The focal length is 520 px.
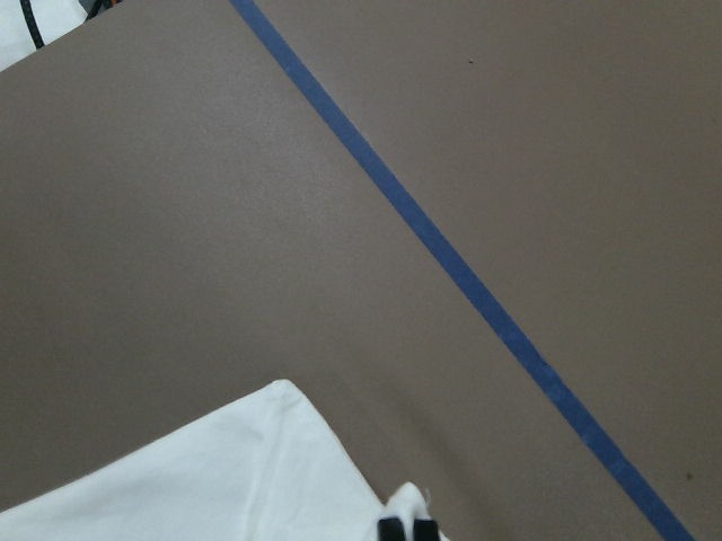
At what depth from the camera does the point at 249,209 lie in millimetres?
245

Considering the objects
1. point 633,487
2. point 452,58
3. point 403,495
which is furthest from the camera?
point 452,58

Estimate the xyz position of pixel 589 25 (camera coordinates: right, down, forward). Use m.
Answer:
(0.121, -0.130, 0.278)

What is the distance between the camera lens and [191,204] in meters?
0.244

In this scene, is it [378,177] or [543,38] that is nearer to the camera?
[378,177]

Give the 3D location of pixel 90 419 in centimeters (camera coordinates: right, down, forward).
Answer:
(-11.4, 6.3, 21.8)

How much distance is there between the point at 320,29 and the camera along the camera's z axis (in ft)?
0.892

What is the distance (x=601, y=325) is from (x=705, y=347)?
4.8 centimetres

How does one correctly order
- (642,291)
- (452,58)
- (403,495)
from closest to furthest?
(403,495) → (642,291) → (452,58)

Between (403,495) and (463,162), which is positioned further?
(463,162)

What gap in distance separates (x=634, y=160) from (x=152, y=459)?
0.855 feet

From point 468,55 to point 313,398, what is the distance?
189 mm

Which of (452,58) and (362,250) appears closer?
(362,250)

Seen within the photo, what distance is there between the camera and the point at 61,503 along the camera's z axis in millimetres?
208

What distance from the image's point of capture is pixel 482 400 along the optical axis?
225 millimetres

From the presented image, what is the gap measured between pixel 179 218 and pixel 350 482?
140 millimetres

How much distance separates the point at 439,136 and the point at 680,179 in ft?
0.395

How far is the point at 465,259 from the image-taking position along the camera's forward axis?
0.792 feet

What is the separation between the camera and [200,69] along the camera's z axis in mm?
264

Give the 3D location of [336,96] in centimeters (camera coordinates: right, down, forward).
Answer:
(-1.3, -8.7, 26.2)

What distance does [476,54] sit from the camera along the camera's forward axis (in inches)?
10.67

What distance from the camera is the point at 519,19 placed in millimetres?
278

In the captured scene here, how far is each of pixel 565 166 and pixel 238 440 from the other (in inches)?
7.78
